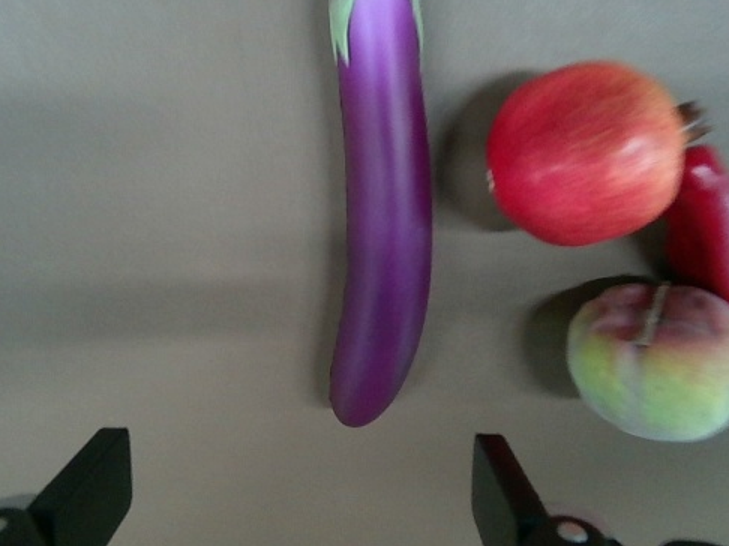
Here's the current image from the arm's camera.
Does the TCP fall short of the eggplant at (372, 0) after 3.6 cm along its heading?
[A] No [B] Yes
B

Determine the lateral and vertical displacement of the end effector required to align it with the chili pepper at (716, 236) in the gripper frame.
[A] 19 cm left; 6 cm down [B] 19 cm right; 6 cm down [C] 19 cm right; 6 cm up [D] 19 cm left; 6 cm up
C

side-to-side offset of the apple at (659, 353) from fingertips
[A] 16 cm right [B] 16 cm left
A

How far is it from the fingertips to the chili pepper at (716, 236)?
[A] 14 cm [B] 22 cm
B

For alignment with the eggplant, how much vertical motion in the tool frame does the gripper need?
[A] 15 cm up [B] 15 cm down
A

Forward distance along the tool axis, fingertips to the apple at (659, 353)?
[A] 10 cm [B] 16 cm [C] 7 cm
A

